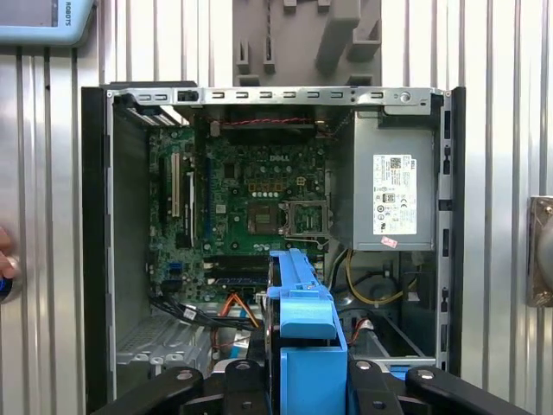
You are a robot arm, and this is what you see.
| estimated depth of the surface at [375, 246] | 33.5 centimetres. |
| estimated depth of the surface at [57, 307] | 50.0 centimetres. |
| estimated depth of the disk at [303, 307] | 11.7 centimetres. |
| estimated depth of the surface at [54, 174] | 49.7 centimetres. |
| estimated depth of the surface at [97, 365] | 32.3 centimetres. |
| estimated depth of the surface at [298, 222] | 47.5 centimetres. |
